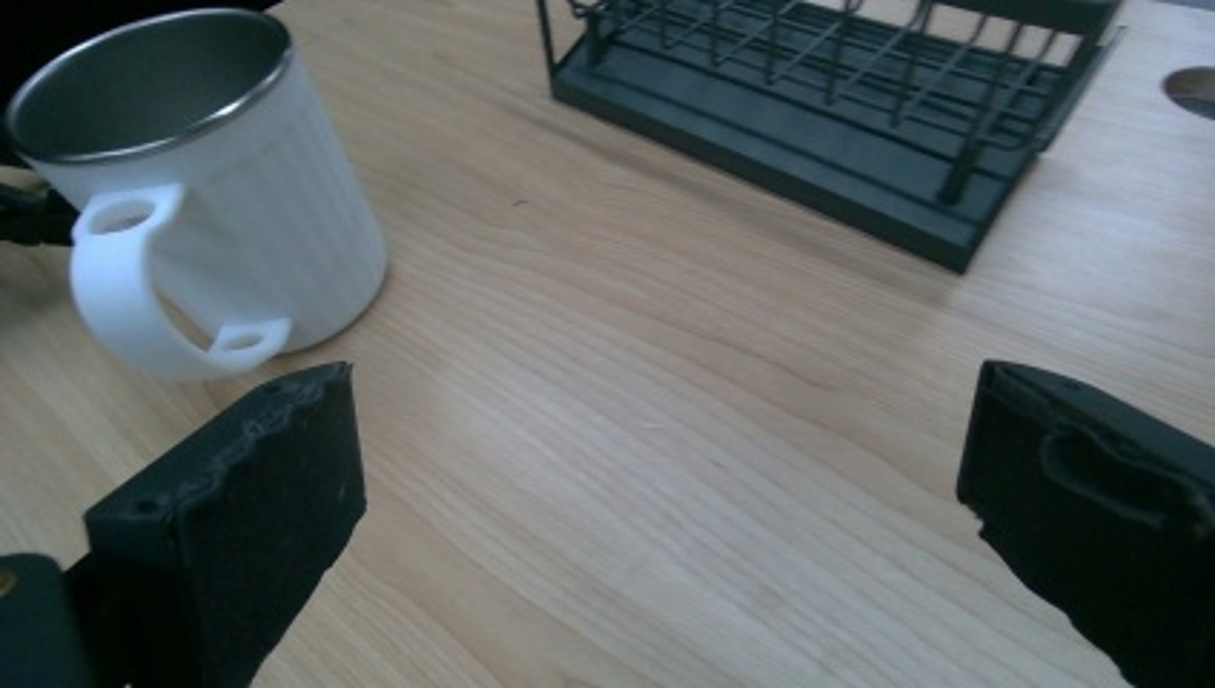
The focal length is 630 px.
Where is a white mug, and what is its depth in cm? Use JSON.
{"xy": [202, 184], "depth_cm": 18.2}
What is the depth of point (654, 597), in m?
0.18
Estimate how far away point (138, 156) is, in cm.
17.1
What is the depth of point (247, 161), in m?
0.19
